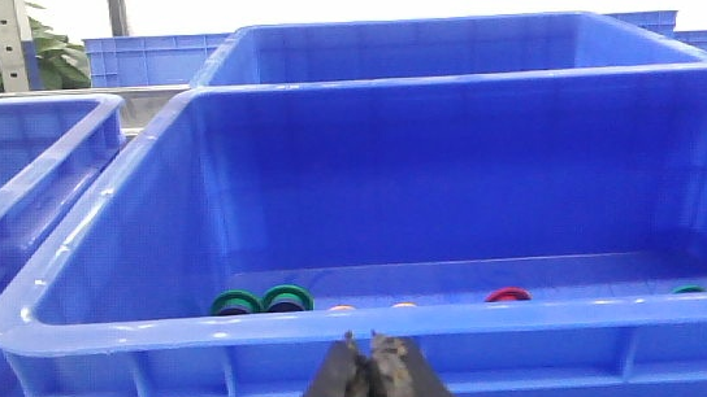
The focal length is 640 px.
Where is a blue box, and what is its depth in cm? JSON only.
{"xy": [361, 51], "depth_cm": 79.1}
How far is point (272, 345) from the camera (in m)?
0.207
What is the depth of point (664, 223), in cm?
54.3
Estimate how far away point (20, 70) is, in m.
1.292
